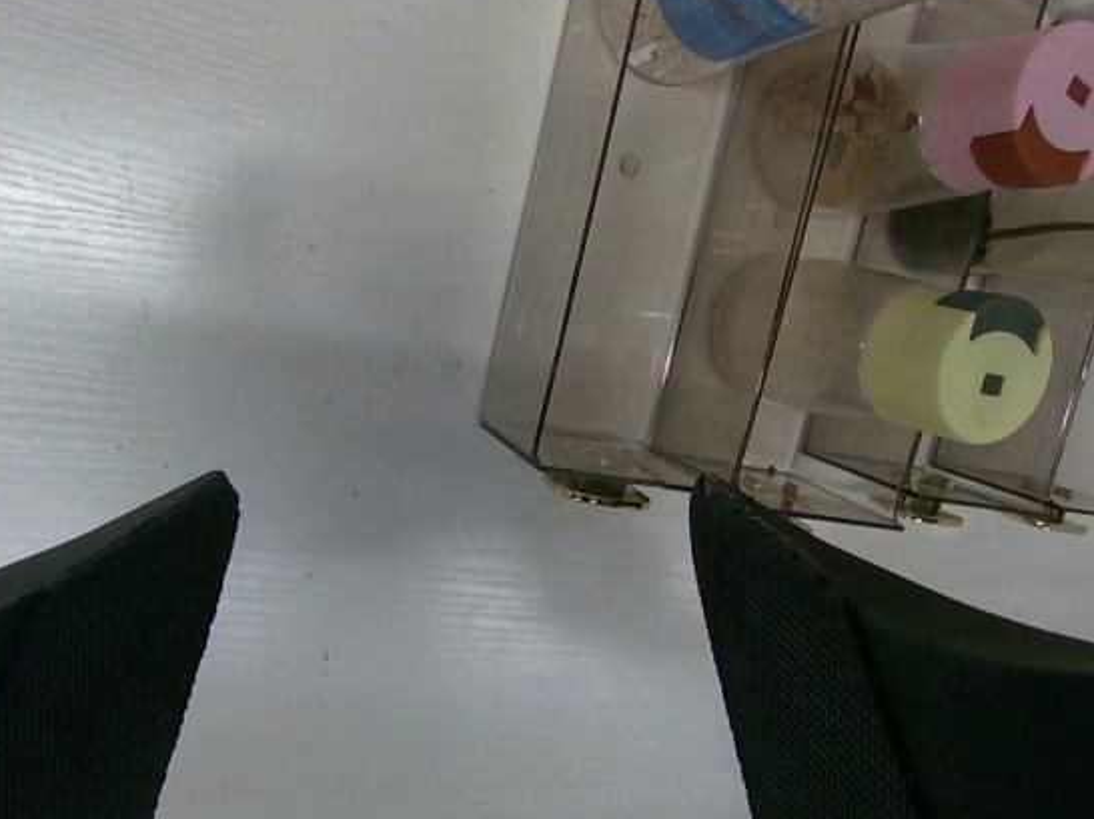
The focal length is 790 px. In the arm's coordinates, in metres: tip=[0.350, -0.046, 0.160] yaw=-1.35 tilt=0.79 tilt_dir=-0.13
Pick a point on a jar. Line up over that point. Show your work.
Jar: at (944, 363)
Where the gripper would land: (339, 382)
Gap right in the image ≈ 0.163 m
Gap up in the image ≈ 0.014 m
Image right, in the arm's axes = (cos(yaw), sin(yaw)) = (cos(-1.35), sin(-1.35)) = (0.219, -0.976)
Image up, in the arm's axes = (-sin(yaw), cos(yaw)) = (0.976, 0.219)
Move = gap right × image right + gap up × image up = 0.163 × (0.219, -0.976) + 0.014 × (0.976, 0.219) = (0.049, -0.156) m
Goal = tip + move = (0.350, -0.046) + (0.049, -0.156) = (0.399, -0.202) m
Distance to move = √(0.049² + (-0.156)²) = 0.164 m
Lined up already (within 0.02 m)? 0.164 ≥ 0.02, so no
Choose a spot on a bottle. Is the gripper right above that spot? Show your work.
Bottle: at (936, 123)
Where the gripper would land: (339, 382)
Gap right in the image ≈ 0.176 m
Gap up in the image ≈ 0.087 m
Image right, in the arm's axes = (cos(yaw), sin(yaw)) = (cos(-1.35), sin(-1.35)) = (0.219, -0.976)
Image up, in the arm's axes = (-sin(yaw), cos(yaw)) = (0.976, 0.219)
Move = gap right × image right + gap up × image up = 0.176 × (0.219, -0.976) + 0.087 × (0.976, 0.219) = (0.123, -0.153) m
Goal = tip + move = (0.350, -0.046) + (0.123, -0.153) = (0.473, -0.199) m
Distance to move = √(0.123² + (-0.153)²) = 0.196 m
Lined up (within 0.02 m)? 0.196 ≥ 0.02, so no
